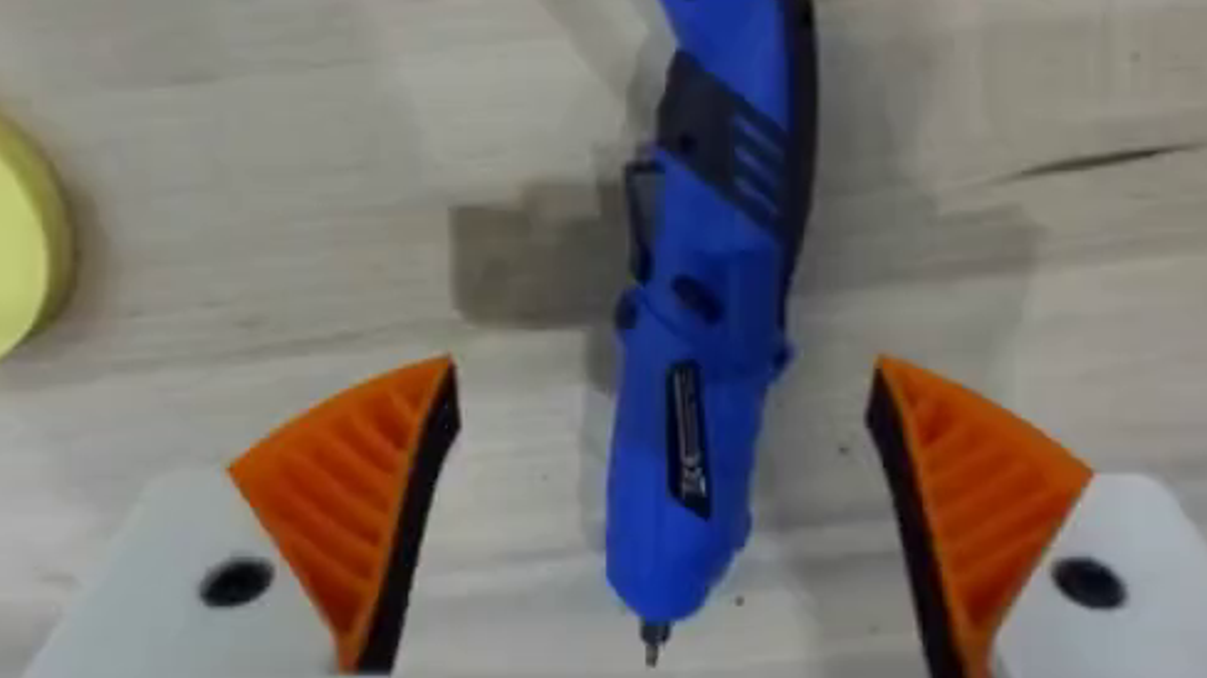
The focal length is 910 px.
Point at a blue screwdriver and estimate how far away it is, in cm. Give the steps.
Location: (720, 179)
Edge pixels: (616, 308), (786, 324)
Size in pixels = √((786 − 616)² + (324 − 308)²) = 171 px
Real size ≈ 5.1 cm
Distance from the camera = focal length × real size / size in pixels = 910 × 5.1 / 171 = 27.1 cm
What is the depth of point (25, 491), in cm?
32.4
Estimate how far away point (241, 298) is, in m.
0.30
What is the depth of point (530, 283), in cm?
30.1
